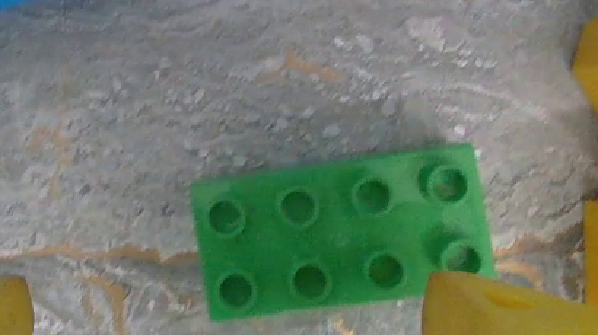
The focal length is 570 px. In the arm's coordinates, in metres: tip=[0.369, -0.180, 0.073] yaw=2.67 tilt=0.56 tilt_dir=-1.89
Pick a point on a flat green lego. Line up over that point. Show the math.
Flat green lego: pixel (343, 229)
Spot straight below the gripper: (238, 265)
Gap right in the image ≈ 0.023 m
Gap up in the image ≈ 0.008 m
Image right, in the arm's axes = (cos(yaw), sin(yaw)) = (cos(2.67), sin(2.67)) = (-0.891, 0.454)
Image up, in the arm's axes = (-sin(yaw), cos(yaw)) = (-0.454, -0.891)
Move = gap right × image right + gap up × image up = 0.023 × (-0.891, 0.454) + 0.008 × (-0.454, -0.891) = (-0.024, 0.003) m
Goal = tip + move = (0.369, -0.180) + (-0.024, 0.003) = (0.345, -0.177) m
Length of the move = √((-0.024)² + 0.003²) = 0.024 m
Lined up already (within 0.02 m)? 0.024 ≥ 0.02, so no
